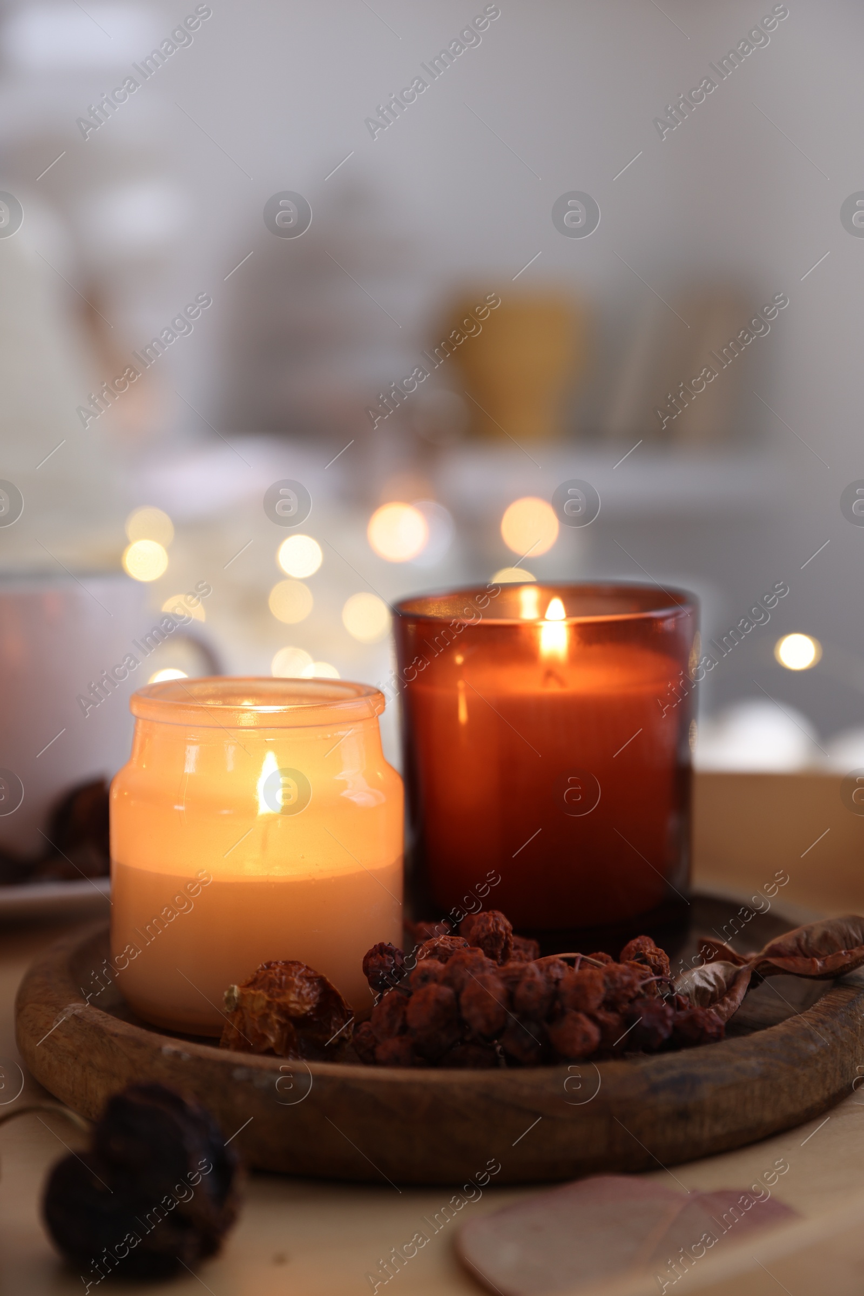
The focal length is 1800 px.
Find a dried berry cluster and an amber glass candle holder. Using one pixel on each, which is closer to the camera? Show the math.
Dried berry cluster: pixel (520, 1004), depth ≈ 37.5 cm
Amber glass candle holder: pixel (551, 754), depth ≈ 46.6 cm
Depths: 37.5 < 46.6
Answer: dried berry cluster
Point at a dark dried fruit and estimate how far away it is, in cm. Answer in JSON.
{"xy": [144, 1189], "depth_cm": 32.7}
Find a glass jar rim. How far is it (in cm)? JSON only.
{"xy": [553, 589], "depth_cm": 52.8}
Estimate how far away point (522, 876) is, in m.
0.466
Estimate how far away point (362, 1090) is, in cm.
36.0
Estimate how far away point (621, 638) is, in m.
0.466
